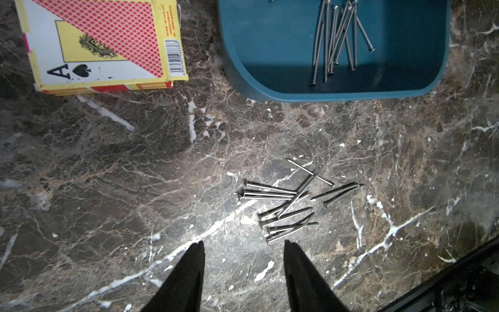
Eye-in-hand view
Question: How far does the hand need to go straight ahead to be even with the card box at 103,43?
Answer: The card box at 103,43 is 0.097 metres ahead.

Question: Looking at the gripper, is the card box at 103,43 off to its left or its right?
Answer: left

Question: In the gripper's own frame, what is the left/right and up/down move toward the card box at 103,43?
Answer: It's 0.112 metres left and 0.097 metres up in the gripper's frame.

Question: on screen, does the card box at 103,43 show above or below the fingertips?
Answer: In the photo, the card box at 103,43 is above the fingertips.

